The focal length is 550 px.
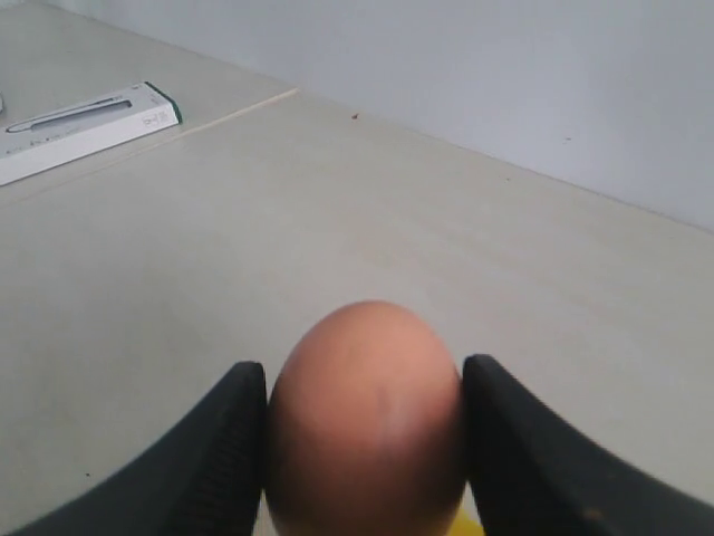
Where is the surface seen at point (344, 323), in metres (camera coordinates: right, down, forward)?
(-0.002, 0.015, 0.109)

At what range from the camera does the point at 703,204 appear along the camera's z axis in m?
0.32

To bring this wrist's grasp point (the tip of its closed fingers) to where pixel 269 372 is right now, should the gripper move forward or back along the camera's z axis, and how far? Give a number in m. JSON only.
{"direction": "forward", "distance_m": 0.166}

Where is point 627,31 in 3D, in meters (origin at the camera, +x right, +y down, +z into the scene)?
(0.150, -0.118, 0.306)

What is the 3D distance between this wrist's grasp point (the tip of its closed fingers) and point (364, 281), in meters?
0.21

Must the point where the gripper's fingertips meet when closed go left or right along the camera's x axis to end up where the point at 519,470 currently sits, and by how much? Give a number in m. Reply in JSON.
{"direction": "right", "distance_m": 0.023}

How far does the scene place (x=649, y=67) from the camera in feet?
1.00

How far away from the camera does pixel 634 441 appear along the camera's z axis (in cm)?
22.5

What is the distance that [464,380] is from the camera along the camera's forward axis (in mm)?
112

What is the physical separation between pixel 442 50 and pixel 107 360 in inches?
12.56

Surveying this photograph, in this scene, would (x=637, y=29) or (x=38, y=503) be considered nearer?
(x=38, y=503)

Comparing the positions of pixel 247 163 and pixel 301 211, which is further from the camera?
pixel 247 163

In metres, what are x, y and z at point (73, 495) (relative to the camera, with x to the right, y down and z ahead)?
(-0.125, 0.110, 0.246)

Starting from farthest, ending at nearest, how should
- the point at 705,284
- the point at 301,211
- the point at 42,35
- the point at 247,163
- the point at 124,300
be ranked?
1. the point at 42,35
2. the point at 247,163
3. the point at 301,211
4. the point at 124,300
5. the point at 705,284

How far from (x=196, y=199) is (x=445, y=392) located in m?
0.39

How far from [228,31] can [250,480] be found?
2.302ft

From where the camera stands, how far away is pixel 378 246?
1.193 ft

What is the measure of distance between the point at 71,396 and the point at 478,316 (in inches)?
8.68

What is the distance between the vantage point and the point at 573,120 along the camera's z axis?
360 mm

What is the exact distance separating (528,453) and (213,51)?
2.609 feet

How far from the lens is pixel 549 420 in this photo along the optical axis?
3.47 inches

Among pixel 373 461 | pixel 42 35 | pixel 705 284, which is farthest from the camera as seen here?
pixel 42 35

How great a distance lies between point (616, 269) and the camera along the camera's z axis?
31.0cm

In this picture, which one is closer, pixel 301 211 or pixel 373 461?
pixel 373 461

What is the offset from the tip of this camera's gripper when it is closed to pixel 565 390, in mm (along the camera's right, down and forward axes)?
(93, 31, 130)

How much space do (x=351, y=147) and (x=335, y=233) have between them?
13.3 centimetres

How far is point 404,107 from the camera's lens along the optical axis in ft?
1.62
